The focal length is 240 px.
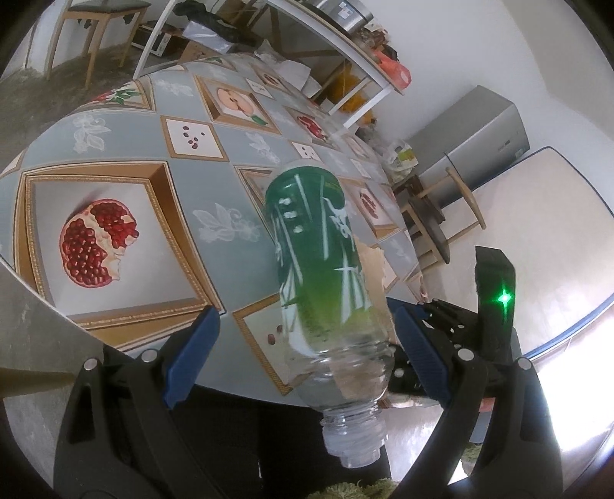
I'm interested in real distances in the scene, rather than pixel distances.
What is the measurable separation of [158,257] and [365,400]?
6.08 inches

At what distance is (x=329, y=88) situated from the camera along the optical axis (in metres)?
1.498

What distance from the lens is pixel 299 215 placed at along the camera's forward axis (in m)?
0.163

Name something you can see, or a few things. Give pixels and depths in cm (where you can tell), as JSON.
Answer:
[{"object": "plastic bottle", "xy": [319, 250], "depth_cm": 15.3}, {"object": "table", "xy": [115, 127]}]

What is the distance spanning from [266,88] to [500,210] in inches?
73.26

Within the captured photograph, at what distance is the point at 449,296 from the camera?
142.9 cm

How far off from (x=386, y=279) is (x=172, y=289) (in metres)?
0.270

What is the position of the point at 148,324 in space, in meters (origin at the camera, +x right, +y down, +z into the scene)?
(-0.087, 0.044, 0.101)

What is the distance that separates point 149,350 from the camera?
0.066m

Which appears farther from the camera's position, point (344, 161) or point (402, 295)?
point (344, 161)

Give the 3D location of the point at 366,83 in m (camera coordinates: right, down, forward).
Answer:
(0.359, -1.004, 1.192)

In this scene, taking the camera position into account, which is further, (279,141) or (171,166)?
(279,141)

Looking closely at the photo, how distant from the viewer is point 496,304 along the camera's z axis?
119mm

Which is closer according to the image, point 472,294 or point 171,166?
point 171,166

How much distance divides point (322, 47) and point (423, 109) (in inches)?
45.11

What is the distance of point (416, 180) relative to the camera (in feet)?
5.066

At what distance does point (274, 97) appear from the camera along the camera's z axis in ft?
1.372

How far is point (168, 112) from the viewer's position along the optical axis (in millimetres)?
185
